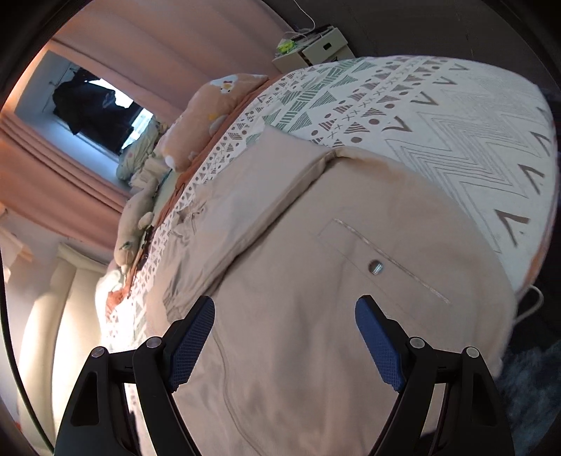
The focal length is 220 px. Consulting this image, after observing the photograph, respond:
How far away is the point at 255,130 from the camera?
58.5 cm

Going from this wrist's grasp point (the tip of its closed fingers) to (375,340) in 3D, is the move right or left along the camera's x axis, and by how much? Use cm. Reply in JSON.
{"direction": "right", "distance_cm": 3.9}

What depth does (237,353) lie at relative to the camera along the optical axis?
0.27 metres

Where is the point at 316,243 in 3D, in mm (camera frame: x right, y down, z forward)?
(40, 1, 264)

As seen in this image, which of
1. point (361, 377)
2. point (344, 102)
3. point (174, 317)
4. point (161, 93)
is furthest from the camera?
point (161, 93)

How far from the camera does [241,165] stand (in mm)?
529

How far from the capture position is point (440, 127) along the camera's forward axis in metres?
0.21

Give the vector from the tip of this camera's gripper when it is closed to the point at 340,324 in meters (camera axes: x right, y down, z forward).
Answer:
(0.055, 0.045, 0.070)

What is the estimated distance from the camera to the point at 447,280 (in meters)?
0.14

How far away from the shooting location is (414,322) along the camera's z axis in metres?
0.15

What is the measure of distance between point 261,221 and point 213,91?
0.93 metres

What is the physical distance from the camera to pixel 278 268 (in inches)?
11.37

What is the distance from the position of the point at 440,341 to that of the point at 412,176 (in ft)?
0.56

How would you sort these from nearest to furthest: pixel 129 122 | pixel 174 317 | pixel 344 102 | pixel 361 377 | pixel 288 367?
pixel 361 377
pixel 288 367
pixel 344 102
pixel 174 317
pixel 129 122

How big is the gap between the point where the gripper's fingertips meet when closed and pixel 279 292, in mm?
143

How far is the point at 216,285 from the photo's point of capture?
1.210 ft

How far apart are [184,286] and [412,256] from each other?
455 millimetres

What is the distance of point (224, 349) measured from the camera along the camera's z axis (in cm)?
28.9

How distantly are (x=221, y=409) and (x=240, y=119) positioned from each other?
0.84 meters

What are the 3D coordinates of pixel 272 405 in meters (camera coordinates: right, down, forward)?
(-0.013, 0.188, 0.199)

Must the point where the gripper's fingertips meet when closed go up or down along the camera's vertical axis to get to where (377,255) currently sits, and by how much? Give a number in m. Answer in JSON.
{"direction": "up", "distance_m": 0.023}

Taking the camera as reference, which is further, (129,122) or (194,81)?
(129,122)

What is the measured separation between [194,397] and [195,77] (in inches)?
68.79

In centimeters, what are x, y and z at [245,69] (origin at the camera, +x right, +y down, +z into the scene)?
(-28.4, -128.9, 122.0)

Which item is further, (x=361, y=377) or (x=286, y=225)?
(x=286, y=225)

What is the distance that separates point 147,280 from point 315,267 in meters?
0.76

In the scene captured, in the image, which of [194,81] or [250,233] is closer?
[250,233]
